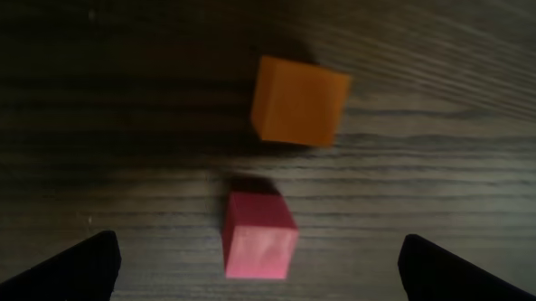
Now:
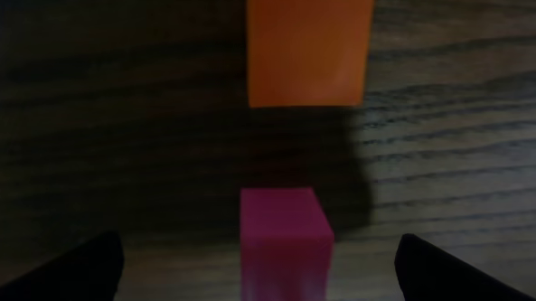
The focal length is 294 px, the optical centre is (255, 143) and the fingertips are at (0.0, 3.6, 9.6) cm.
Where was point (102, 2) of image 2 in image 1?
[155, 43]
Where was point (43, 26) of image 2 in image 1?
[105, 51]
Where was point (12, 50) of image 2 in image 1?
[74, 64]
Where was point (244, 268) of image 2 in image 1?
[231, 246]
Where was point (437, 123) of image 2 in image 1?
[373, 160]
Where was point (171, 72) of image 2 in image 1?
[195, 100]
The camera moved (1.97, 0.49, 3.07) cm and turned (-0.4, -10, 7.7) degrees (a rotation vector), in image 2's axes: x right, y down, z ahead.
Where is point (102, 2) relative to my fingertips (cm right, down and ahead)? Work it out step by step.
Same point in image 1: (155, 43)
Lens distortion: small
Corrected for the turn = (155, 43) rotated by (0.4, 10, -7.7) degrees = (197, 56)
Parallax in x = 197 - 102 = 95 px
Pixels from centre = 197 - 255 = -58 px
Depth = (focal length * move right - pixels from centre * move ahead) / parallax = (294 * 1.97 - (-58) * 3.07) / 95 = (579.18 - (-178.06)) / 95 = 757.24 / 95 = 8.0 cm
Right of the camera = (x - centre x) * depth / focal length = (102 - 255) * 8.0 / 294 = -4.2 cm
Down from the camera = (y - centre y) * depth / focal length = (2 - 143) * 8.0 / 294 = -3.8 cm
From the fingertips = (right, down, depth) - fingertips = (-4.2, -3.8, 8.0) - (0.0, 3.6, 9.6) = (-4.2, -7.4, -1.6) cm
Between the fingers? no
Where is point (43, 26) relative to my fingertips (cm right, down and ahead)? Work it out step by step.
Same point in image 1: (105, 51)
Lens distortion: small
Corrected for the turn = (105, 51) rotated by (0.4, 10, -7.7) degrees = (155, 72)
Parallax in x = 155 - 43 = 112 px
Pixels from centre = 155 - 255 = -100 px
Depth = (focal length * move right - pixels from centre * move ahead) / parallax = (294 * 1.97 - (-100) * 3.07) / 112 = (579.18 - (-307)) / 112 = 886.18 / 112 = 7.9 cm
Right of the camera = (x - centre x) * depth / focal length = (43 - 255) * 7.9 / 294 = -5.7 cm
Down from the camera = (y - centre y) * depth / focal length = (26 - 143) * 7.9 / 294 = -3.1 cm
From the fingertips = (right, down, depth) - fingertips = (-5.7, -3.1, 7.9) - (0.0, 3.6, 9.6) = (-5.7, -6.7, -1.7) cm
Between the fingers? no
